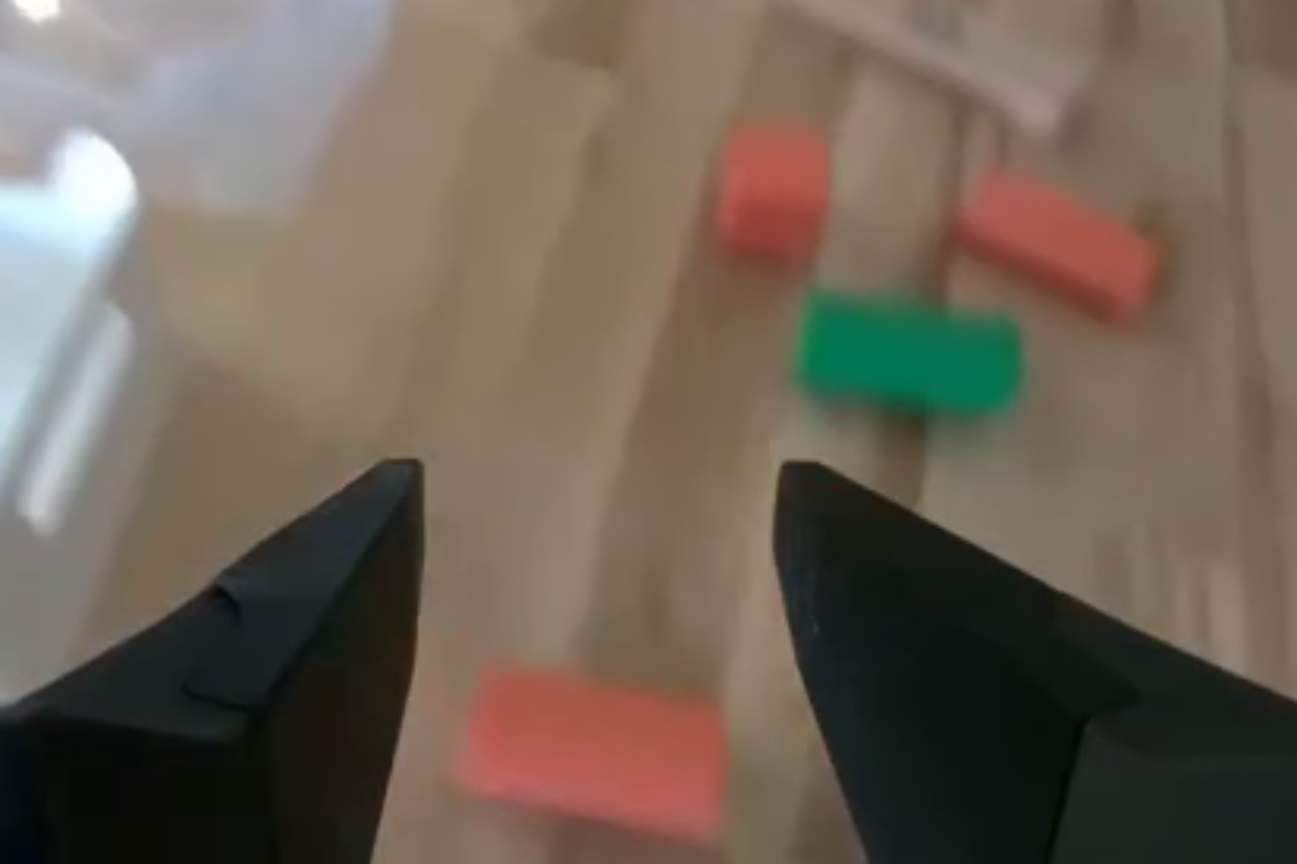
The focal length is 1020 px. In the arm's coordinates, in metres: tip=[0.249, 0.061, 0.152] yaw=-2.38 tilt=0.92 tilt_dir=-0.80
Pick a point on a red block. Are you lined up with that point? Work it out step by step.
Red block: at (585, 749)
Spot straight below the gripper: (581, 767)
Offset right in the image ≈ 0.001 m
Offset up in the image ≈ 0.004 m
Image right, in the arm's axes = (cos(yaw), sin(yaw)) = (cos(-2.38), sin(-2.38)) = (-0.724, -0.690)
Image up, in the arm's axes = (-sin(yaw), cos(yaw)) = (0.690, -0.724)
Move = offset right * image right + offset up * image up = 0.001 * (-0.724, -0.690) + 0.004 * (0.690, -0.724) = (0.002, -0.004) m
New position = tip + move = (0.249, 0.061) + (0.002, -0.004) = (0.251, 0.057) m
Distance to move = sqrt(0.002^2 + (-0.004)^2) = 0.004 m
Lined up (within 0.02 m)? 0.004 < 0.02, so yes
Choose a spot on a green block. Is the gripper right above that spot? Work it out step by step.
Green block: at (890, 353)
Spot straight below the gripper: (581, 767)
Offset right in the image ≈ 0.094 m
Offset up in the image ≈ 0.113 m
Image right, in the arm's axes = (cos(yaw), sin(yaw)) = (cos(-2.38), sin(-2.38)) = (-0.724, -0.690)
Image up, in the arm's axes = (-sin(yaw), cos(yaw)) = (0.690, -0.724)
Move = offset right * image right + offset up * image up = 0.094 * (-0.724, -0.690) + 0.113 * (0.690, -0.724) = (0.010, -0.147) m
New position = tip + move = (0.249, 0.061) + (0.010, -0.147) = (0.259, -0.086) m
Distance to move = sqrt(0.010^2 + (-0.147)^2) = 0.147 m
Lined up (within 0.02 m)? 0.147 >= 0.02, so no
